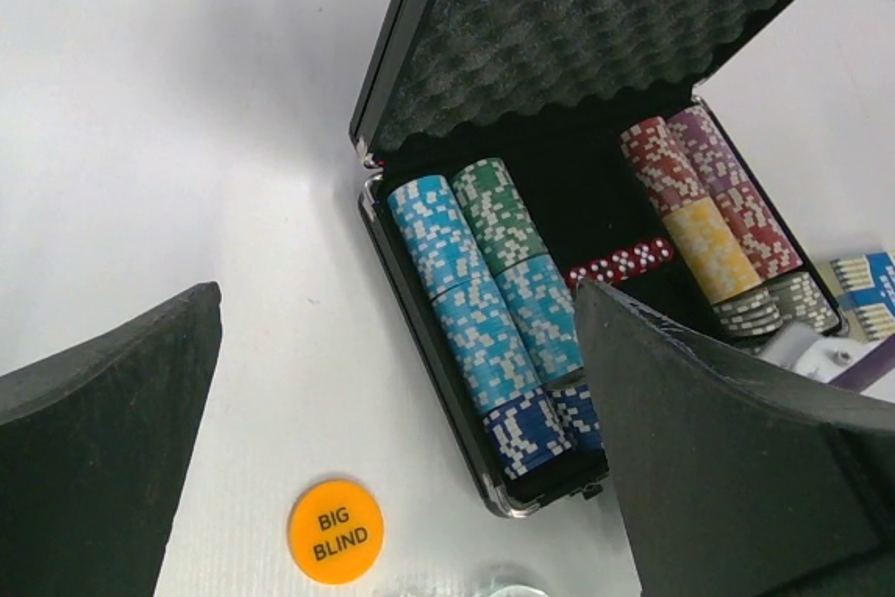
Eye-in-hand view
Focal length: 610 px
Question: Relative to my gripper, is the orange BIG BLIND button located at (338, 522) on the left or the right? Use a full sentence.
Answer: For alignment with the orange BIG BLIND button located at (338, 522), the direction of travel is left.

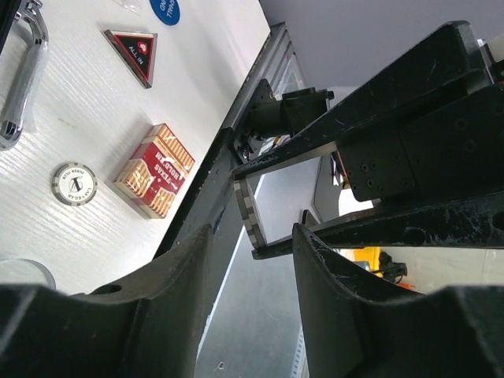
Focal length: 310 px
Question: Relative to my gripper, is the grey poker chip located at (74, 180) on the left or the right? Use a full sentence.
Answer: For alignment with the grey poker chip located at (74, 180), the direction of travel is left.

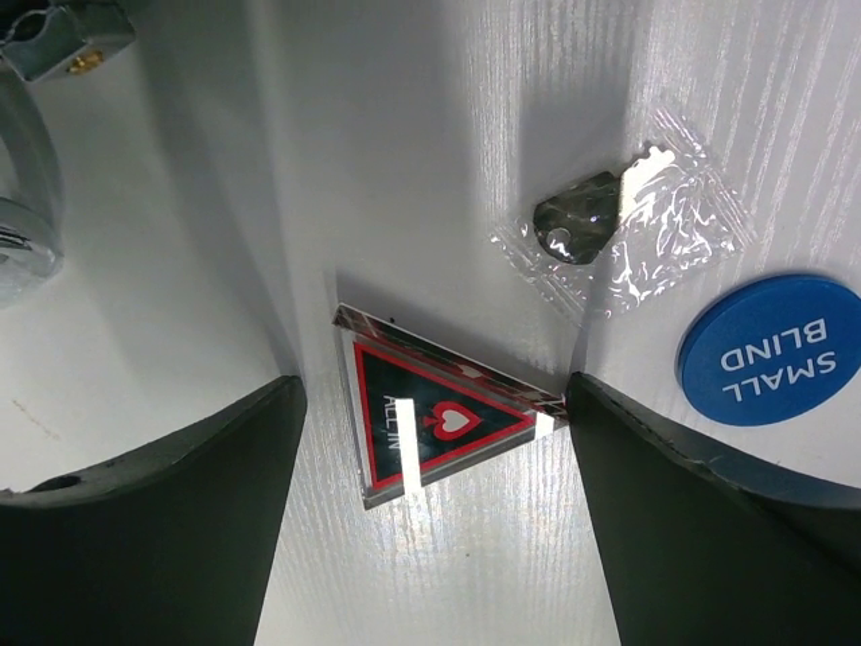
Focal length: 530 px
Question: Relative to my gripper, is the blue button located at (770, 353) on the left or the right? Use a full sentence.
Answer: For alignment with the blue button located at (770, 353), the direction of travel is right.

